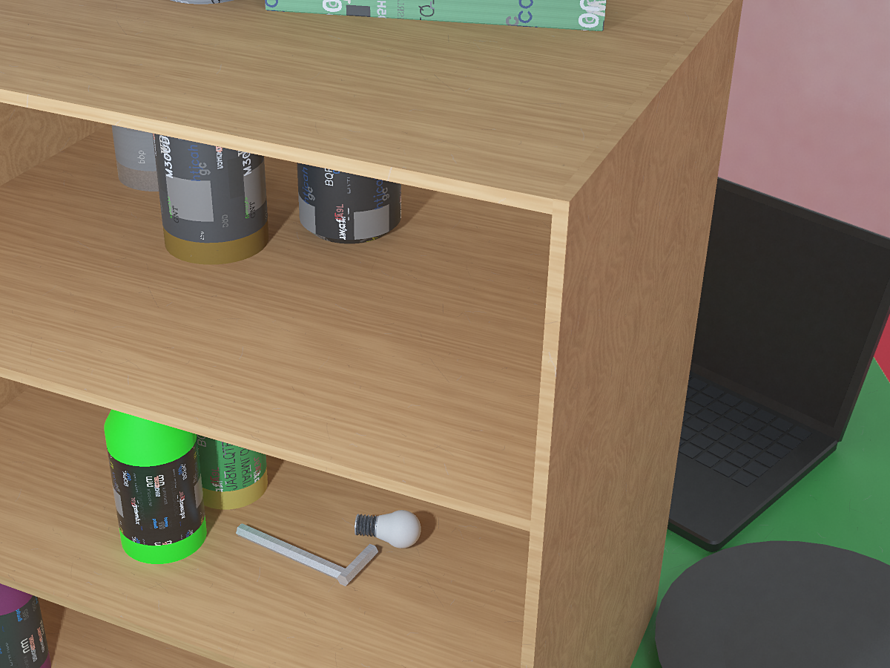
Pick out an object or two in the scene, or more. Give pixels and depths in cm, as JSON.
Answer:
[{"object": "bottle", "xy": [156, 488], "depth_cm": 75.0}, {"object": "hex key", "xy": [308, 557], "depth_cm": 77.7}]

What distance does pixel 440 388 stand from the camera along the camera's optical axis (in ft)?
2.178

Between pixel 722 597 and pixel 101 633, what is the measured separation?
476 mm

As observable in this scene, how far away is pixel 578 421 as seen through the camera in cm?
58.8

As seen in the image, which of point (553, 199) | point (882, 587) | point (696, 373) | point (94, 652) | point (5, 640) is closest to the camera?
point (553, 199)

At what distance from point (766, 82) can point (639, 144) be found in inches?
109.12

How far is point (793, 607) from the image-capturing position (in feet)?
3.249

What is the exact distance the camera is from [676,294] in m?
0.757

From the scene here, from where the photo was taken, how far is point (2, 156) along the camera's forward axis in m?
0.858

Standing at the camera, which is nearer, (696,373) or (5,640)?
(5,640)

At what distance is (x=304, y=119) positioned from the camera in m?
0.554

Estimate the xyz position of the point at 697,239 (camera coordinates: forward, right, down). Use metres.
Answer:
(0.785, 0.156, -0.059)

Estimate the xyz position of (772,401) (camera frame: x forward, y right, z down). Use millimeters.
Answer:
(1206, 312, 65)

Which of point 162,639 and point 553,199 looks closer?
point 553,199

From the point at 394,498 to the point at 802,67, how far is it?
2.590m

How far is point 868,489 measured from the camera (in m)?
1.124

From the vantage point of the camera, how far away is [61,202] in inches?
33.18

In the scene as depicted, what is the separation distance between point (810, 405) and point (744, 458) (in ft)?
0.311
